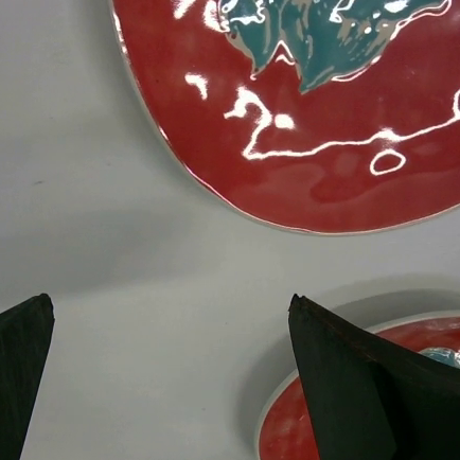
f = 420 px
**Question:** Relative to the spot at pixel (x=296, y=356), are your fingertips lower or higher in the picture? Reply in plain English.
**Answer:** The fingertips are higher in the picture.

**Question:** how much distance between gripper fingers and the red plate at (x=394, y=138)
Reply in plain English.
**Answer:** The Euclidean distance from the gripper fingertips to the red plate at (x=394, y=138) is 0.137 metres.

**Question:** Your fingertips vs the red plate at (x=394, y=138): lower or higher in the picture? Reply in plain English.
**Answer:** In the picture, the fingertips appear lower than the red plate at (x=394, y=138).

